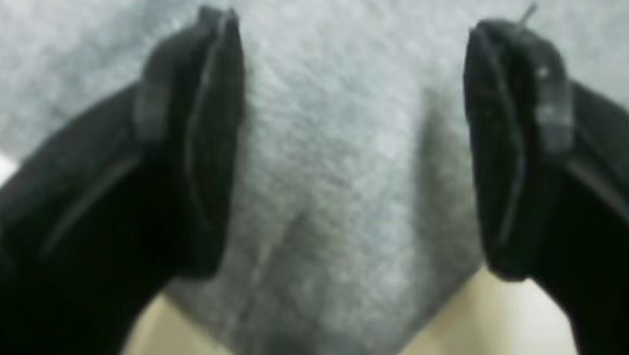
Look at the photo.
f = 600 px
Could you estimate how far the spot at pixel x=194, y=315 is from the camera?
0.180 meters
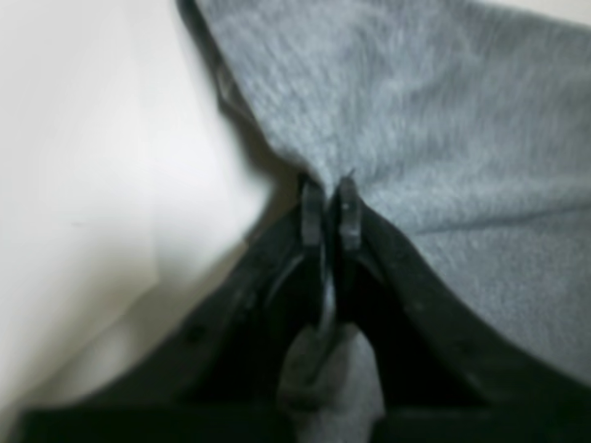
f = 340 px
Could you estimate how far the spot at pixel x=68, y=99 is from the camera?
0.129 meters
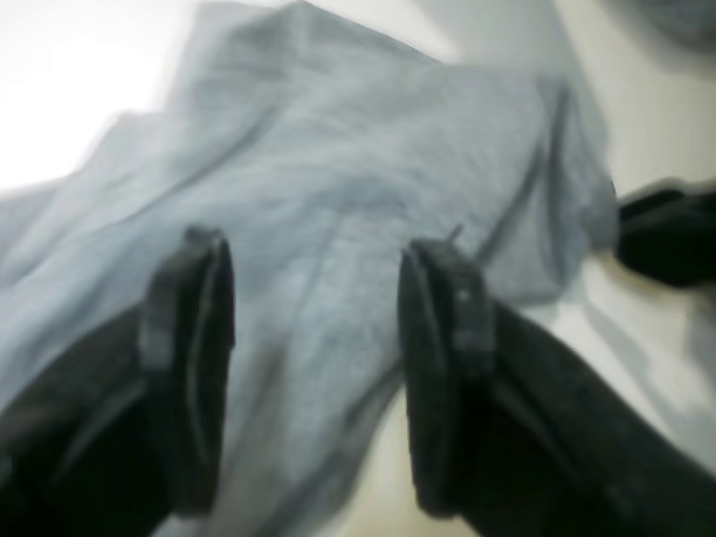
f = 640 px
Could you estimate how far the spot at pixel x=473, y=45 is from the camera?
0.390 meters
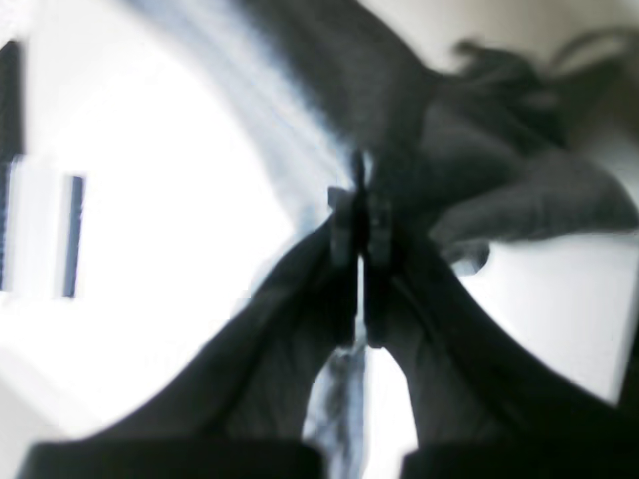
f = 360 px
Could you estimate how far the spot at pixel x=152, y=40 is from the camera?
0.487 meters
